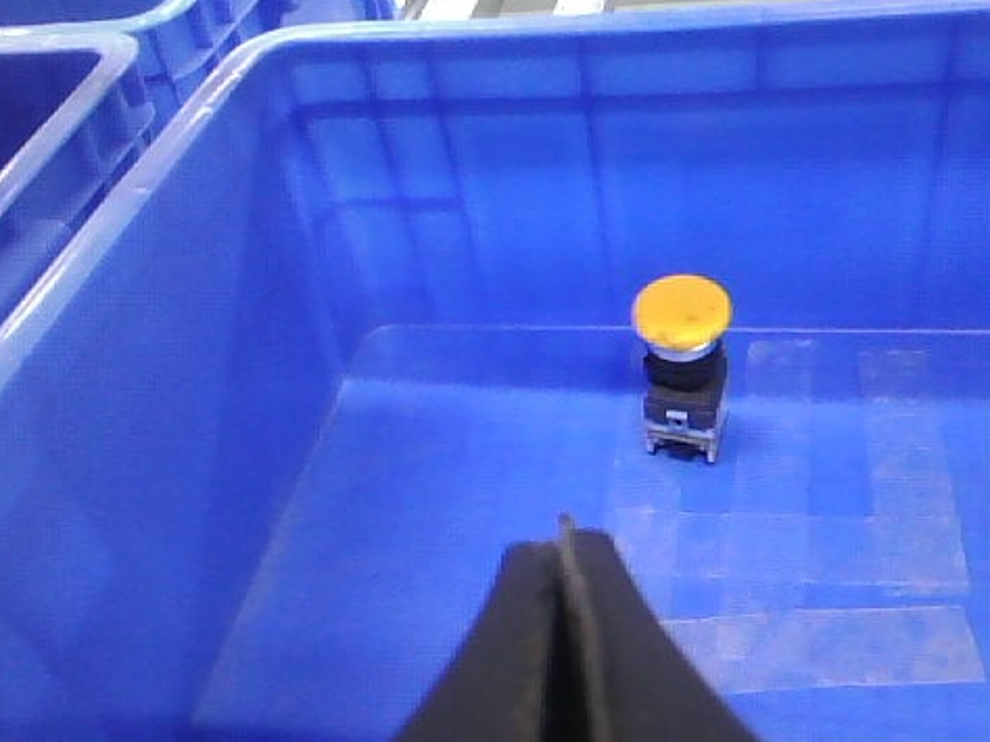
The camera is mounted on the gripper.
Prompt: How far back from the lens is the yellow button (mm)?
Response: 397 millimeters

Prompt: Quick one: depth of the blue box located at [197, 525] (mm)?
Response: 380 millimeters

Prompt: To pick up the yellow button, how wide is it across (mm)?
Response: 37 millimeters

